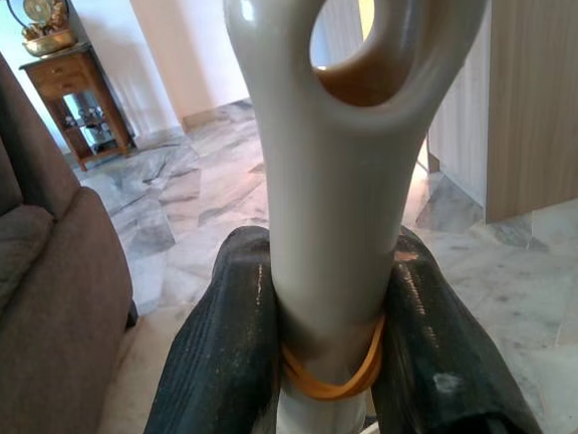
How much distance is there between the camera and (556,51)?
40.41 inches

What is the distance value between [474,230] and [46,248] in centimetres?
117.9

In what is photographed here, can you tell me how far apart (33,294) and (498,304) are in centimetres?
106.7

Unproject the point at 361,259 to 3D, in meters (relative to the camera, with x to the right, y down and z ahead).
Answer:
(0.011, 0.006, 0.062)

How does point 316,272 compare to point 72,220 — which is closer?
point 316,272

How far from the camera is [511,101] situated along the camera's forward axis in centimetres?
108.4

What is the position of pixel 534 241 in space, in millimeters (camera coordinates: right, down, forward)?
(714, 72, 1180)

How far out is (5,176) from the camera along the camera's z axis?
2.928 feet

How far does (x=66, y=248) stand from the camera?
36.58 inches

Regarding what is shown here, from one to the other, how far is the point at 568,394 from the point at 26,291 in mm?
1113

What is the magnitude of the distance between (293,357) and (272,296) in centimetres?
1.3

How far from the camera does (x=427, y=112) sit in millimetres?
63

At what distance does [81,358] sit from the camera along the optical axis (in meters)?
0.876

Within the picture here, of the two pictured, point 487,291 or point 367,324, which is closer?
point 367,324

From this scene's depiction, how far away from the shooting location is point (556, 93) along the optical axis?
109.0cm

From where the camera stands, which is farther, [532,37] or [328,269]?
[532,37]

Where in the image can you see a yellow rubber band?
(332, 389)

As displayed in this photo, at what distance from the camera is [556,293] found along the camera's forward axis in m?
1.009
